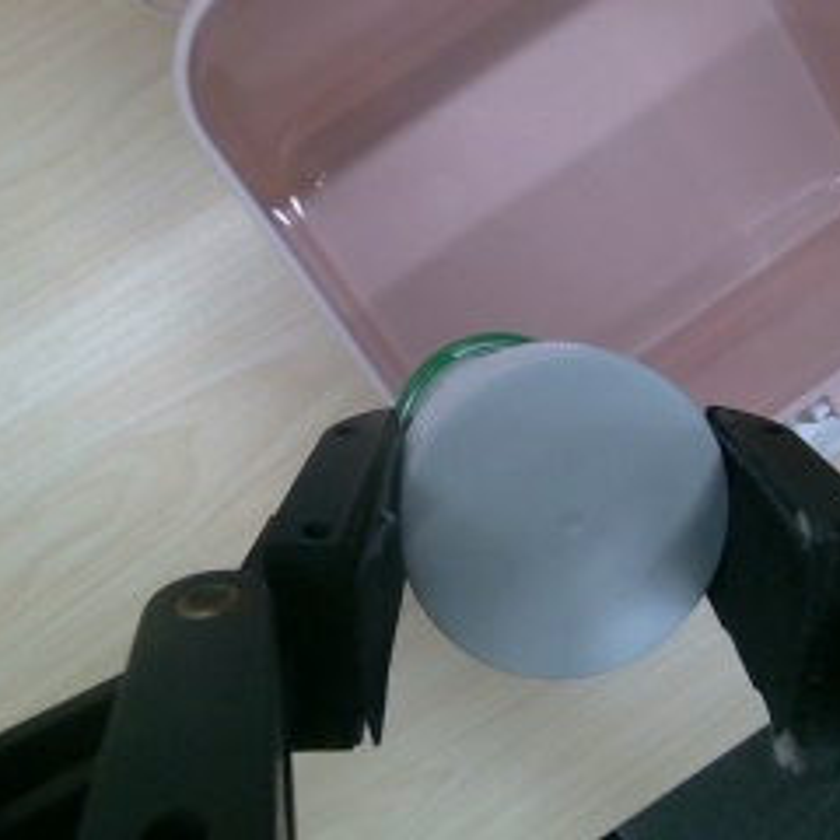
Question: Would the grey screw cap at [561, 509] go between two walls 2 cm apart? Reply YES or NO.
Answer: NO

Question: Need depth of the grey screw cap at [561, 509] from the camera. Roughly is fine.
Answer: approximately 9 cm

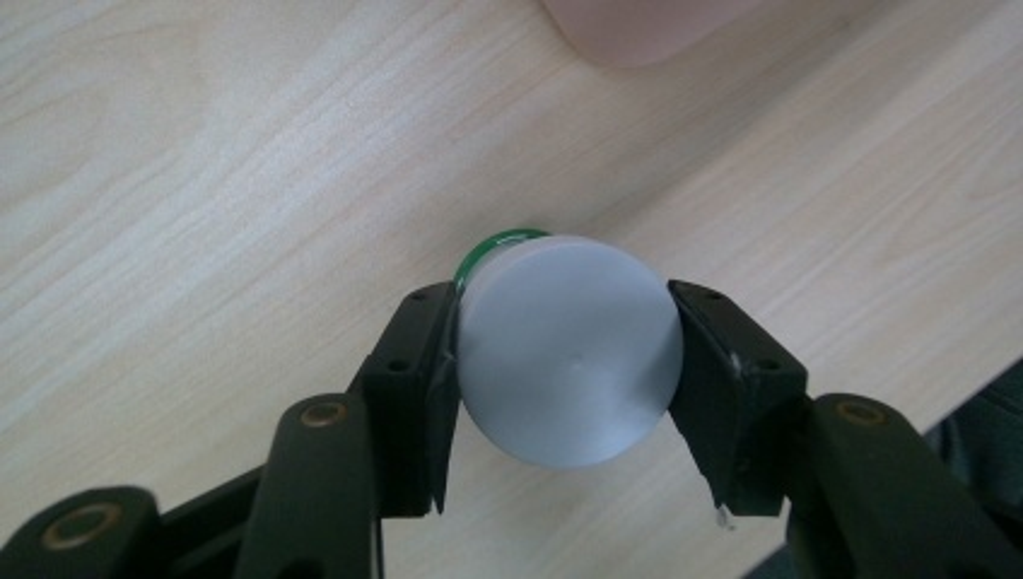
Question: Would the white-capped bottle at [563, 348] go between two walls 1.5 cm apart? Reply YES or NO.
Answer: NO

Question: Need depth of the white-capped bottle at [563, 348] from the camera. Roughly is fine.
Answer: approximately 8 cm

